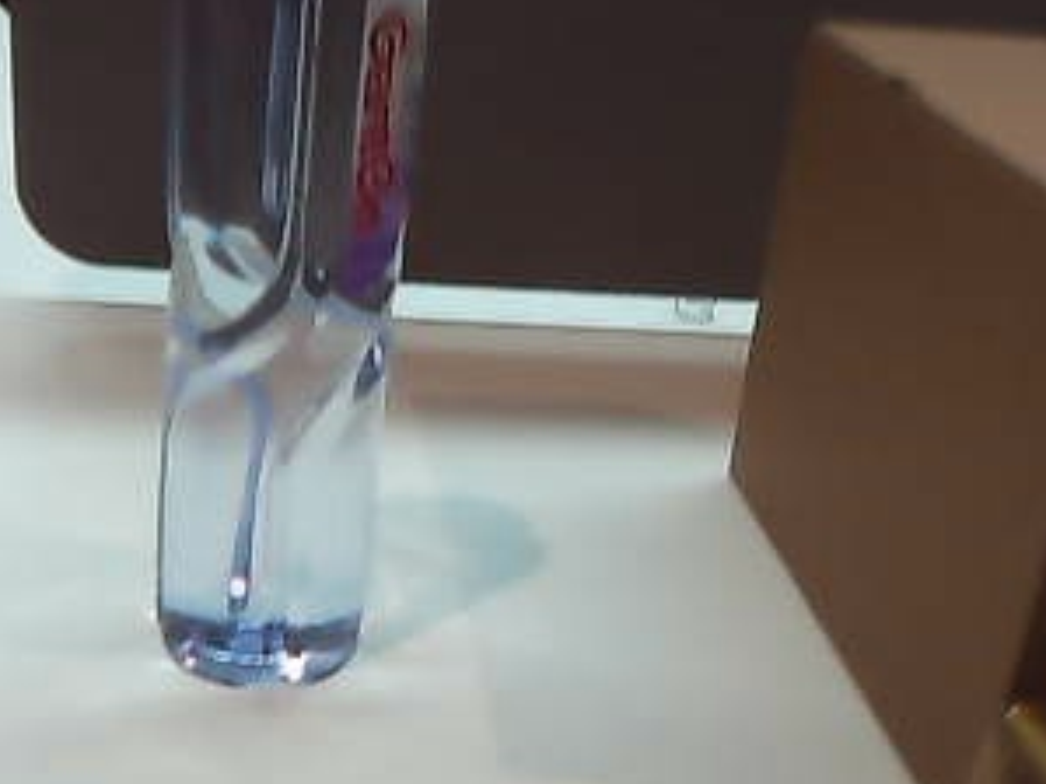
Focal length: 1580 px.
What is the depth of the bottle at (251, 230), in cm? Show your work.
Physical span ≈ 6.1 cm
Edge pixels: (169, 226), (403, 239)
Span in the image = √((403 − 169)² + (239 − 226)²) = 234 px
Distance from the camera = focal length × physical span / span in the image = 1580 × 6.1 / 234 = 41.2 cm
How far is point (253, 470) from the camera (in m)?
0.440
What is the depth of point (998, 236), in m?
0.420
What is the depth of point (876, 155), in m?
0.497
